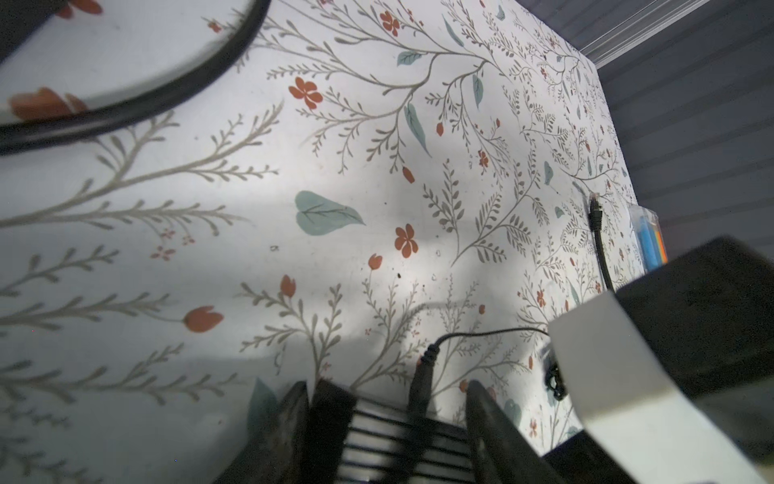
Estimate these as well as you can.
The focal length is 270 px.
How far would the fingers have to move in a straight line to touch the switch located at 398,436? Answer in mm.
13 millimetres
